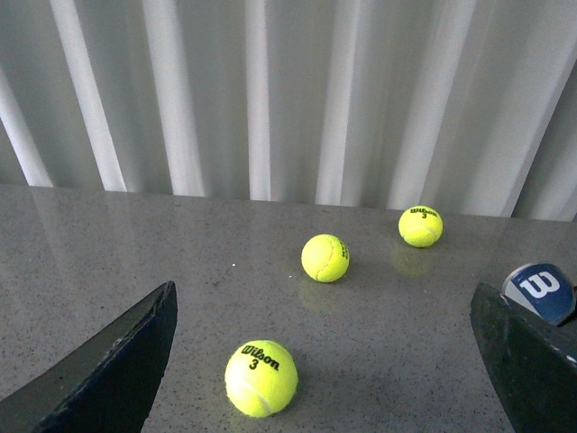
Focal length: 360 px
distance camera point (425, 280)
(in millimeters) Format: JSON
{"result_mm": 527}
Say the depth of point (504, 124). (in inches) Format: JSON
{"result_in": 24}
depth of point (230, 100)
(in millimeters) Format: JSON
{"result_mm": 628}
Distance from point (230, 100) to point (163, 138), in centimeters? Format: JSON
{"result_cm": 15}
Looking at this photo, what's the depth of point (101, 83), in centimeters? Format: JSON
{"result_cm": 59}
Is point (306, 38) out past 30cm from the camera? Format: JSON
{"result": true}
